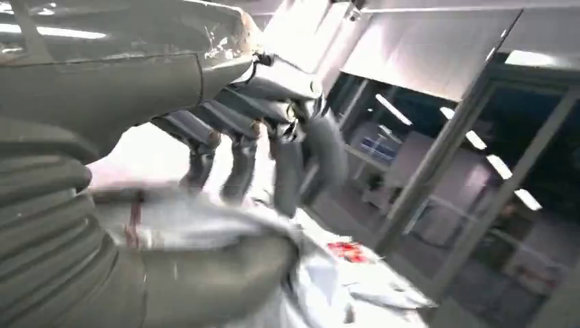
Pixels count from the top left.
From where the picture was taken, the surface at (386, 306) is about 60 centimeters away.
